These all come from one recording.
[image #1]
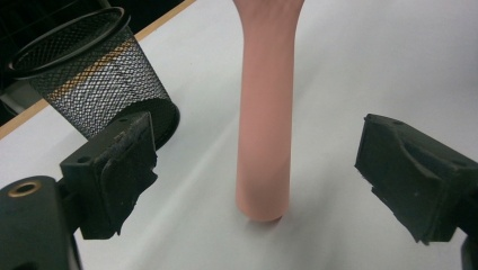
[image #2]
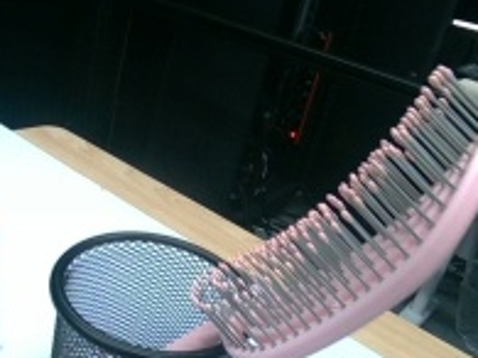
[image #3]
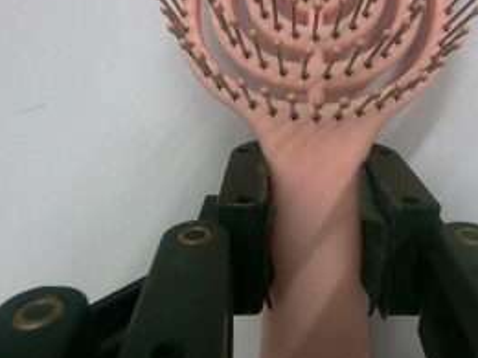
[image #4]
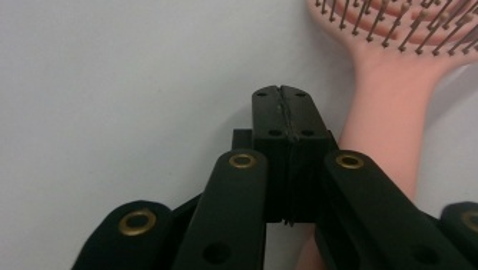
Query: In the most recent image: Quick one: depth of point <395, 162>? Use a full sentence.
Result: In camera coordinates, point <395, 162> has a depth of 8.8 centimeters.
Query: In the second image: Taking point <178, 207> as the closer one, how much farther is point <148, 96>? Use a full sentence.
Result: The difference in camera distance, point <148, 96> minus point <178, 207>, is 104.0 centimeters.
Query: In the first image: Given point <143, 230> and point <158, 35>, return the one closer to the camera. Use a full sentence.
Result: Of point <158, 35> and point <143, 230>, the one nearer the lens is point <143, 230>.
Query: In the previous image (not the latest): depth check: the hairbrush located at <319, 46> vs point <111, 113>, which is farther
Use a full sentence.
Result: Of the hairbrush located at <319, 46> and point <111, 113>, the more remote from the camera is point <111, 113>.
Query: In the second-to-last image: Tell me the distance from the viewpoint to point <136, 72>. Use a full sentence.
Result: The distance from the camera to point <136, 72> is 13.3 centimeters.
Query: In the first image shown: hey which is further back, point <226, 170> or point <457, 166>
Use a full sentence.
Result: From the camera's viewpoint, the farther of point <226, 170> and point <457, 166> is point <226, 170>.
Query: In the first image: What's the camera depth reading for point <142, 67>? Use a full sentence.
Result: The distance from the camera to point <142, 67> is 19.1 centimeters.
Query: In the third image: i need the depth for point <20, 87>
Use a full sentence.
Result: Along the camera's viewing axis, point <20, 87> is 14.6 centimeters out.
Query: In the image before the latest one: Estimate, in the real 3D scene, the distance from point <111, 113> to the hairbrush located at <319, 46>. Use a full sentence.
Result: Measured in 3D, the distance from point <111, 113> to the hairbrush located at <319, 46> is 7.4 centimeters.
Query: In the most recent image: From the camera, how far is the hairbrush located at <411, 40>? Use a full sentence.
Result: The hairbrush located at <411, 40> appears at a camera distance of 9.4 centimeters.
